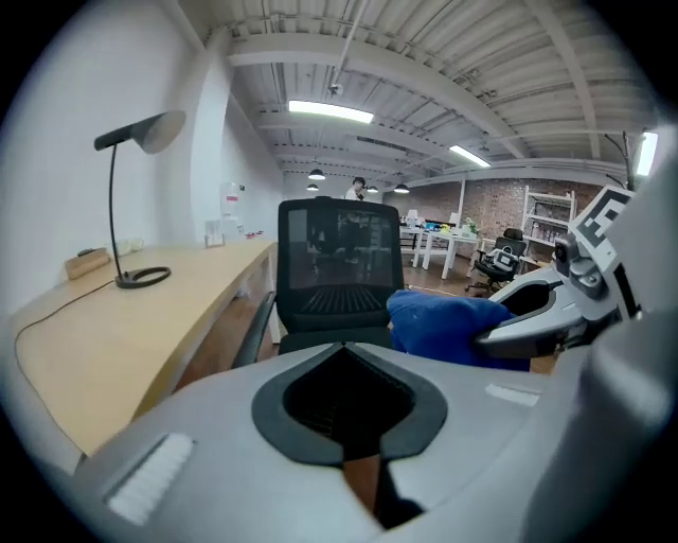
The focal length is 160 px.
Question: I'm checking: point (280, 186) further than 2.5 m from the camera?
Answer: Yep

Question: I'm checking: point (243, 304) further than 2 m from the camera?
Answer: Nope

Question: I'm checking: point (341, 129) further than 5.5 m from the camera?
Answer: Nope

Question: I'm checking: point (405, 267) further than 2 m from the camera?
Answer: Yep

Question: I'm checking: point (255, 162) further than 4.7 m from the camera?
Answer: Nope

Question: I'm checking: point (324, 129) further than 1 m from the camera?
Answer: Yep

Question: From the camera, how far is point (458, 327)?
Answer: 0.12 m

